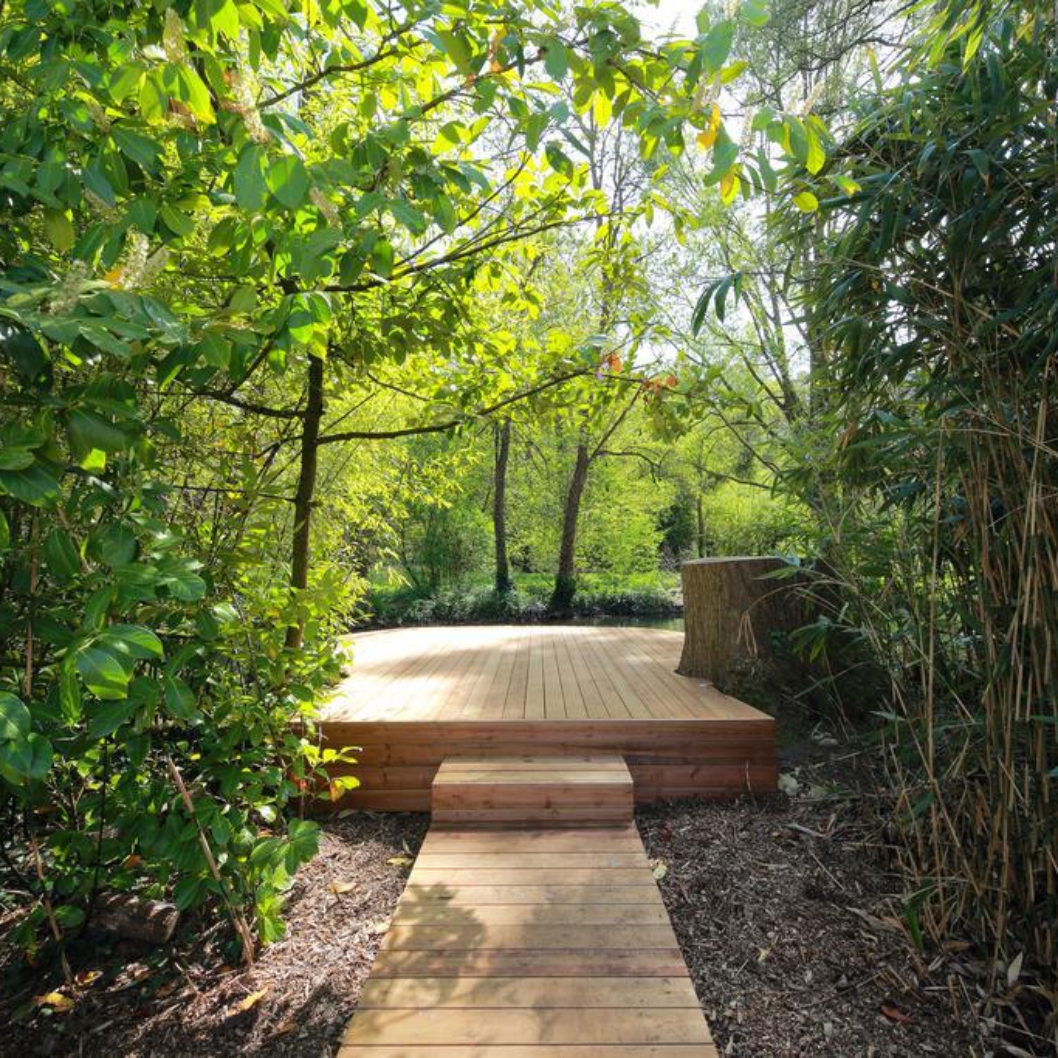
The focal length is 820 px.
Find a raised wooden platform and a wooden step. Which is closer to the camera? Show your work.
Raised wooden platform: pixel (541, 711), depth ≈ 495.2 cm
Wooden step: pixel (533, 790), depth ≈ 430.5 cm
Depths: 430.5 < 495.2
Closer: wooden step
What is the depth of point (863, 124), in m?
3.279
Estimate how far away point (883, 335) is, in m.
3.427
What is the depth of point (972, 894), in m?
3.371
